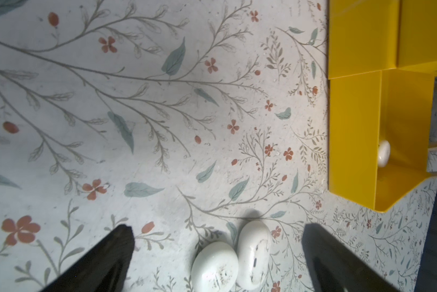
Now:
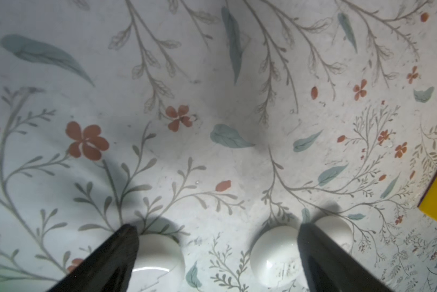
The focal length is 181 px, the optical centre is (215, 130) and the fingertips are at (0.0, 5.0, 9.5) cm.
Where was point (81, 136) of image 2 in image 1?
[16, 227]
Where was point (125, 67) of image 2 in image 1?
[43, 169]
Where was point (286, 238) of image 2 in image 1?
[214, 252]
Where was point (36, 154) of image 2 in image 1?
out of view
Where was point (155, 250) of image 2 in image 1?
out of view
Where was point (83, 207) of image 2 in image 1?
[25, 285]
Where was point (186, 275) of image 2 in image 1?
out of view
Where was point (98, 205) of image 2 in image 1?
[39, 279]
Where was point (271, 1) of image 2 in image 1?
[142, 98]
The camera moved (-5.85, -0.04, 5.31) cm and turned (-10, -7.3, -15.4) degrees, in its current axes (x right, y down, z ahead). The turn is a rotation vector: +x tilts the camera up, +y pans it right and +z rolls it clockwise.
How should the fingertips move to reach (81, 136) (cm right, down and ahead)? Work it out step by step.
In image 1: (16, 227)
Lens distortion: small
With the camera's turn undone = (16, 227) rotated by (10, 7.3, 15.4) degrees = (57, 138)
Shift in x = 57 - 81 = -24 px
Pixels from centre = 57 - 215 = -158 px
Depth = (focal length × move right - pixels from centre × move ahead) / shift = (181 × (-5.85) - (-158) × 5.31) / (-24) = (-1058.85 - (-838.98)) / (-24) = -219.87 / (-24) = 9.2 cm
Right of the camera = (x - centre x) × depth / focal length = (81 - 215) × 9.2 / 181 = -6.8 cm
Down from the camera = (y - centre y) × depth / focal length = (136 - 130) × 9.2 / 181 = 0.3 cm
Offset = (right, down, depth) - fingertips = (-6.8, 0.3, 9.2) - (0.0, 5.0, 9.5) = (-6.8, -4.7, -0.3) cm
Between the fingers? no
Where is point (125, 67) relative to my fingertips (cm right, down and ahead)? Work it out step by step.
In image 1: (43, 169)
Lens distortion: small
With the camera's turn undone = (43, 169) rotated by (10, 7.3, 15.4) degrees = (83, 96)
Shift in x = 83 - 125 = -42 px
Pixels from centre = 83 - 215 = -132 px
Depth = (focal length × move right - pixels from centre × move ahead) / shift = (181 × (-5.85) - (-132) × 5.31) / (-42) = (-1058.85 - (-700.92)) / (-42) = -357.93 / (-42) = 8.5 cm
Right of the camera ≈ -4.3 cm
Down from the camera ≈ -2.8 cm
Offset = (right, down, depth) - fingertips = (-4.3, -2.8, 8.5) - (0.0, 5.0, 9.5) = (-4.3, -7.8, -1.0) cm
Between the fingers? no
